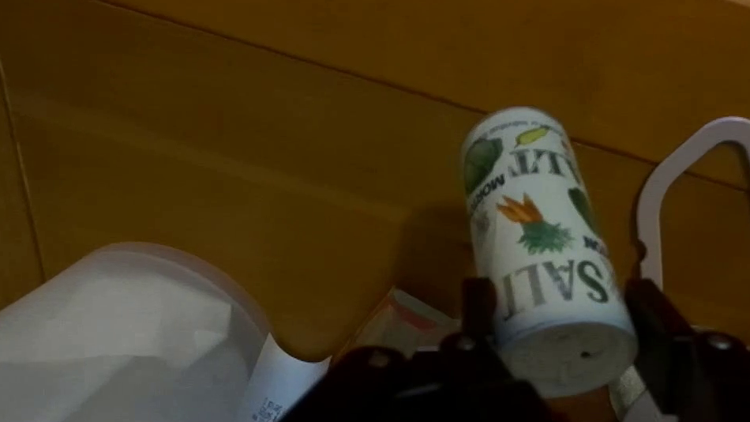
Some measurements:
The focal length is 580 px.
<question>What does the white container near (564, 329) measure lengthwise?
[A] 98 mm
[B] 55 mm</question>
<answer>[A] 98 mm</answer>
